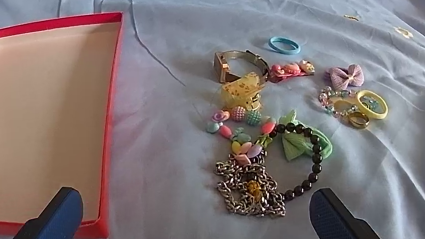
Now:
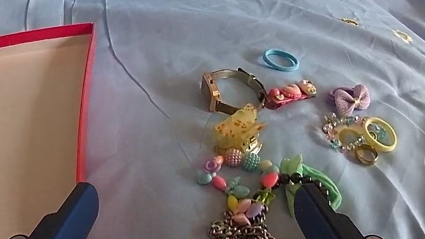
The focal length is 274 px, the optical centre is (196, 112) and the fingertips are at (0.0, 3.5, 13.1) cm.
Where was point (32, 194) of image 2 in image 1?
[63, 145]
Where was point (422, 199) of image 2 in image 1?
[413, 159]
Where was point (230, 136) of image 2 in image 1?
[235, 94]
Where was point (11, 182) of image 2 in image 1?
[45, 135]
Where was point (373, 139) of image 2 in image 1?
[365, 108]
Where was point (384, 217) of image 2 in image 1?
[373, 167]
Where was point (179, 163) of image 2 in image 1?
[192, 117]
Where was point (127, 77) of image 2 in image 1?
[150, 57]
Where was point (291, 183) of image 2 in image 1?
[286, 131]
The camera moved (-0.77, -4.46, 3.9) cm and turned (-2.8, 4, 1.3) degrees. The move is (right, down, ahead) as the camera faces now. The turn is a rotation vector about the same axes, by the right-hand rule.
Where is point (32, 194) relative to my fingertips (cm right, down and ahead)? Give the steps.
In image 1: (63, 145)
Lens distortion: too large to triangulate
Depth ~ 16.7 cm
Right of the camera ~ -11.9 cm
Down from the camera ~ 5.9 cm
Offset = (right, down, depth) - fingertips = (-11.9, 5.9, 16.7) - (0.0, 3.5, 13.1) = (-11.9, 2.4, 3.6) cm
Between the fingers? no
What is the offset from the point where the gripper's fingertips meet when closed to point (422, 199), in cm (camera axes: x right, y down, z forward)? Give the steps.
In image 1: (413, 159)
Lens distortion: too large to triangulate
Depth ~ 16.2 cm
Right of the camera ~ 19.1 cm
Down from the camera ~ 7.3 cm
Offset = (right, down, depth) - fingertips = (19.1, 7.3, 16.2) - (0.0, 3.5, 13.1) = (19.1, 3.8, 3.1) cm
Between the fingers? no
